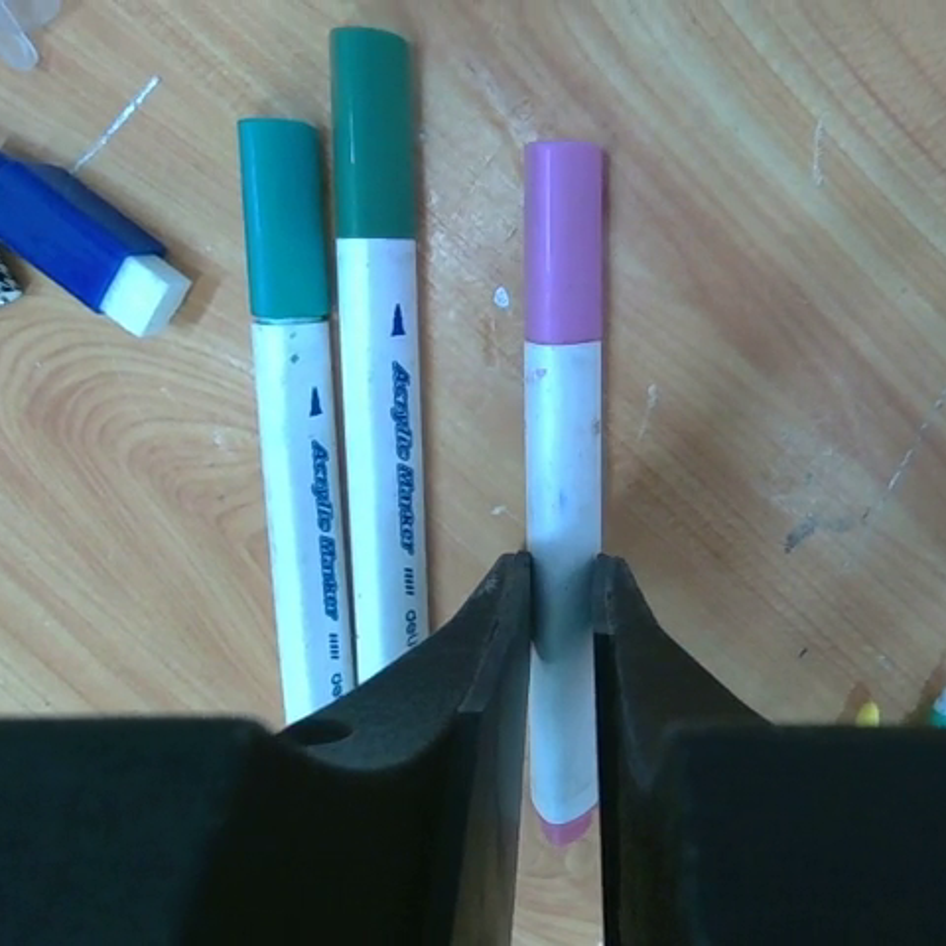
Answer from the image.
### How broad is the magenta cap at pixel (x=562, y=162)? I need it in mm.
It's about 12mm across.

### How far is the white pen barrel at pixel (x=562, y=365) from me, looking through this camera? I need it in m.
Its depth is about 0.133m.

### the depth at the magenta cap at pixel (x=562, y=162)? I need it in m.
Looks like 0.128m.

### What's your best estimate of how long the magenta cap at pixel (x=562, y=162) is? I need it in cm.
I'd guess 3.0cm.

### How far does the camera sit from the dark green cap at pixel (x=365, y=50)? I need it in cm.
The depth is 12.6cm.

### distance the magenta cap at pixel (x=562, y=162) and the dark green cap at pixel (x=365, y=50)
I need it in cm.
About 3.4cm, straight-line.

